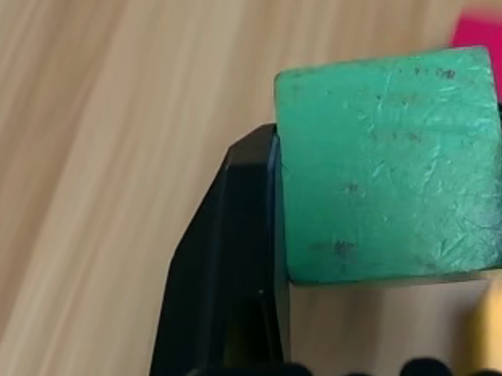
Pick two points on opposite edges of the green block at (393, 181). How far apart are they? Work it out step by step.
True span ≈ 4.1 cm
Opposite edges: (379, 58), (405, 279)
Span in pixels = √((405 − 379)² + (279 − 58)²) = 223 px
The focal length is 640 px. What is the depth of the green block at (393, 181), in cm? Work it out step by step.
Depth = focal length × true span / span in pixels = 640 × 4.1 / 223 = 11.8 cm
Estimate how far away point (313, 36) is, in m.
0.272
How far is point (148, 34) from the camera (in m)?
0.279
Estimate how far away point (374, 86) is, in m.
0.121
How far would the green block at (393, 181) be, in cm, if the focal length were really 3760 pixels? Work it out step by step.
Depth = focal length × true span / span in pixels = 3760 × 4.1 / 223 = 69.1 cm
